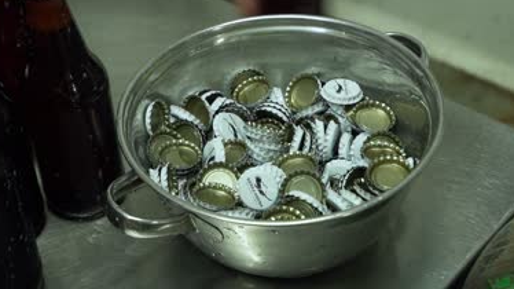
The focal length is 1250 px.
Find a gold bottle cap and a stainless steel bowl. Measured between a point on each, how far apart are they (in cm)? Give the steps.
Gold bottle cap: pixel (373, 116), depth ≈ 91.5 cm
Stainless steel bowl: pixel (281, 62), depth ≈ 94.0 cm
Difference in the image plane ≈ 7.8 cm
Depth difference = 94.0 − 91.5 = 2.5 cm
Straight-line distance = √(difference in the image plane² + depth difference²) = √(7.8² + 2.5²) = 8.2 cm
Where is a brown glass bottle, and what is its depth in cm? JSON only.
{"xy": [68, 103], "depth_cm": 82.0}
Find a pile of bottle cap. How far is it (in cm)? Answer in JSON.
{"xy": [276, 149], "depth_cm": 88.4}
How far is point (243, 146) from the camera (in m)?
0.888
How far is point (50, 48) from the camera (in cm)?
80.7
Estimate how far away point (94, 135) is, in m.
0.842
